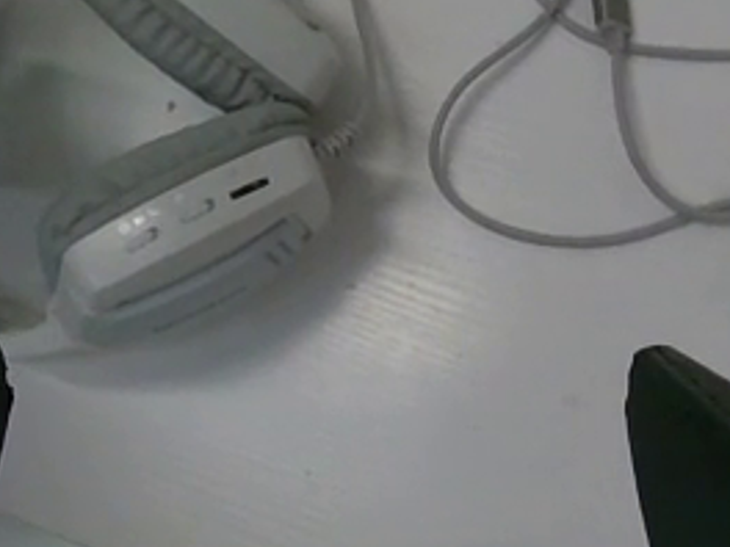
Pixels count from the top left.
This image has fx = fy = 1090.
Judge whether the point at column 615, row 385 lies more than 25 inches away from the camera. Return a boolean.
false
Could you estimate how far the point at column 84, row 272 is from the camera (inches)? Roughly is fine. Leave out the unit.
15
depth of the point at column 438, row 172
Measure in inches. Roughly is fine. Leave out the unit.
17
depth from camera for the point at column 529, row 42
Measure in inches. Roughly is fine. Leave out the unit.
18
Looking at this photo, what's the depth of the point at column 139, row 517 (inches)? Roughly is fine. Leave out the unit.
18
